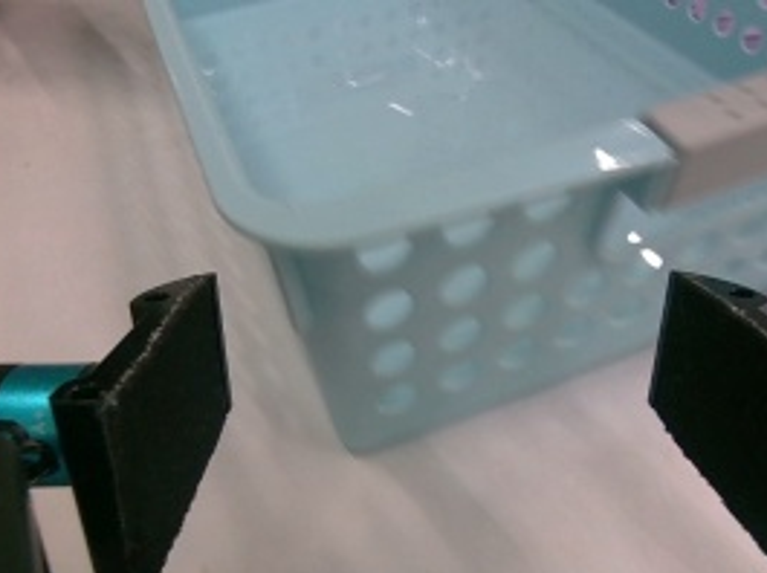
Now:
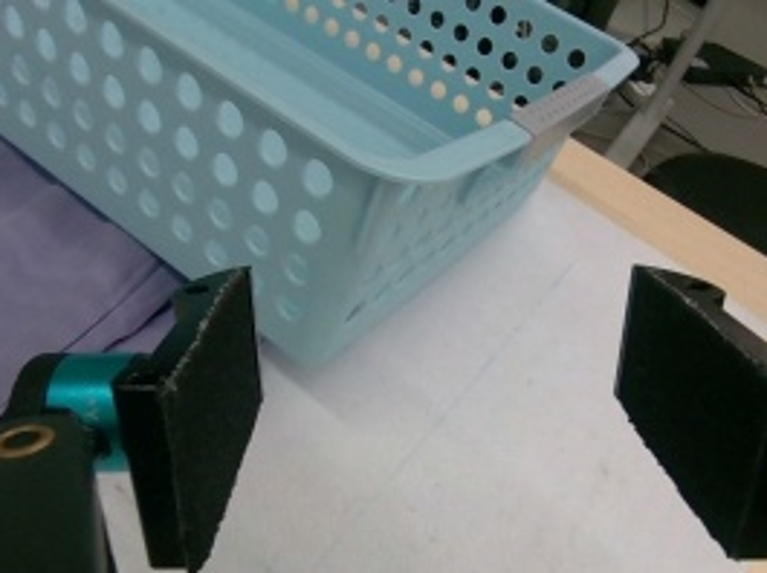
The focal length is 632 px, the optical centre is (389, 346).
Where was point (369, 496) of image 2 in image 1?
out of view
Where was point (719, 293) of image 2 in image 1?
on the gripper
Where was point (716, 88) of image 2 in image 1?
out of view
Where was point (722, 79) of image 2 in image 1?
out of view
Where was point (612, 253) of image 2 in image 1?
out of view
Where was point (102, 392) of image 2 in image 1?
on the gripper
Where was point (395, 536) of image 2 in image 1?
out of view
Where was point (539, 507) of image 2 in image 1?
out of view
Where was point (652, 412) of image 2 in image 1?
on the gripper
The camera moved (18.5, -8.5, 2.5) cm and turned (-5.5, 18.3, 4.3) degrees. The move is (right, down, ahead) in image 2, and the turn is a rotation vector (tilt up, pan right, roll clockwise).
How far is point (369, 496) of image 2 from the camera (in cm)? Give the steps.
Same point in image 1: out of view, so can't triangulate
Estimated depth ≈ 22.0 cm
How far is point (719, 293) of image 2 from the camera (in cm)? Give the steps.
Same point in image 1: it moves with the camera, so can't triangulate
Estimated depth ≈ 9.6 cm
